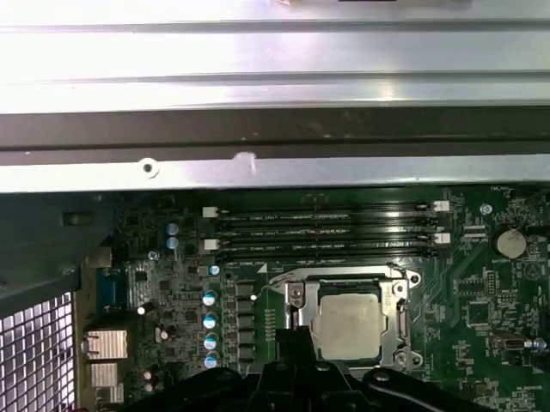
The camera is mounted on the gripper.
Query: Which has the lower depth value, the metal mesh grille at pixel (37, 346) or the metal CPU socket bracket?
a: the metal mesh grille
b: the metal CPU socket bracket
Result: a
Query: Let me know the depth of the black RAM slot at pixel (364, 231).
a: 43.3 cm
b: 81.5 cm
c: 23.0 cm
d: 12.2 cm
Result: c
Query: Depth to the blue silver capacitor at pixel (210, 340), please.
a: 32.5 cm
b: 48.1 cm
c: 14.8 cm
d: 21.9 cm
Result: d
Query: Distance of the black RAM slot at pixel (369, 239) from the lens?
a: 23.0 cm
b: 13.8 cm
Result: a
